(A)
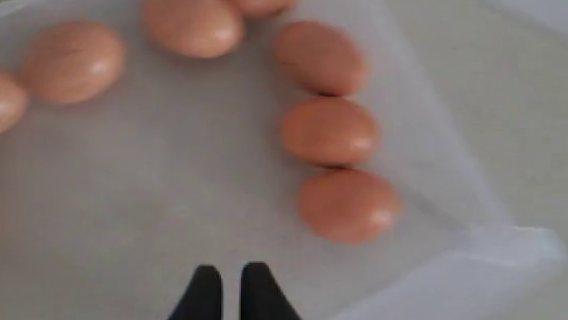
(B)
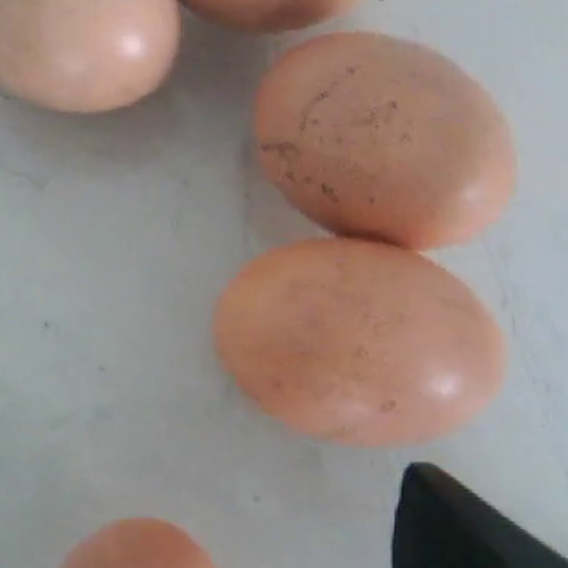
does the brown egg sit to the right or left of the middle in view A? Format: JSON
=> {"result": "left"}
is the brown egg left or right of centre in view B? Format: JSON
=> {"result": "right"}
